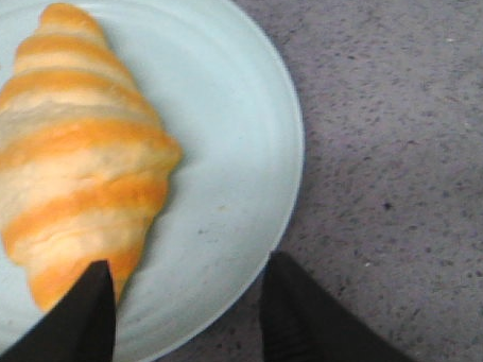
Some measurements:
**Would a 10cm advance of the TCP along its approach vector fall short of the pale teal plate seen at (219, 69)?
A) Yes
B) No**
A) Yes

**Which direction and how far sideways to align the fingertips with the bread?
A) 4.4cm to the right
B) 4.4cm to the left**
B) 4.4cm to the left

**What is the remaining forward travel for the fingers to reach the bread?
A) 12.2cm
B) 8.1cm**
B) 8.1cm

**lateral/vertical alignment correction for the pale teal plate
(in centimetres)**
1.6cm to the right and 1.8cm up

